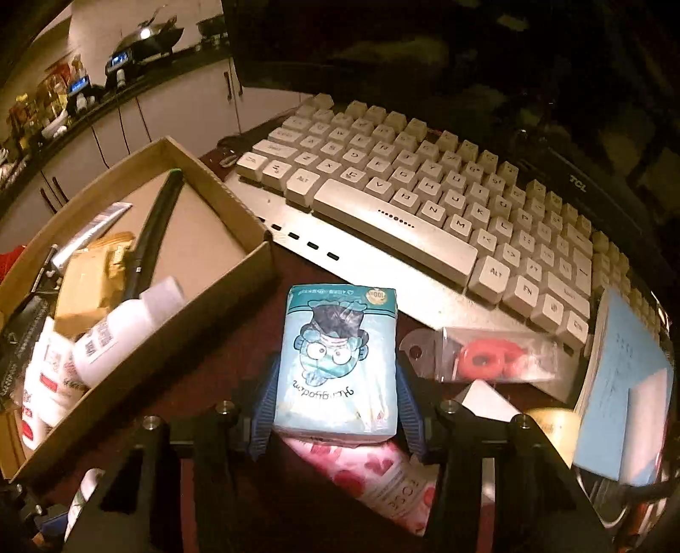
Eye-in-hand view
**I need the actual distance from the spot at pixel (184, 199) to the spot at pixel (277, 263), not the on-screen one. Report lengths in millimeters. Roughly is fine. Number only.**
116

**Which object has the greater depth, the spot at pixel (366, 198) or the spot at pixel (184, 199)?**
spot at pixel (184, 199)

**Which is at less depth: the spot at pixel (394, 232) or the spot at pixel (488, 368)?**
spot at pixel (488, 368)

**what's the real distance the spot at pixel (394, 232) to the spot at pixel (421, 124)
Report lengths in millimeters. Roughly is fine. Number only.**
115

**What's the depth to the spot at pixel (277, 263)? Report lengths in millimeters. Roughly is fine. Number only.**
157

**The spot at pixel (421, 124) — depth? Report lengths in millimeters. Roughly is fine. Number only.**
177

**Say the depth of the spot at pixel (392, 109). Report lengths in millimeters. Roughly is fine. Number only.**
183

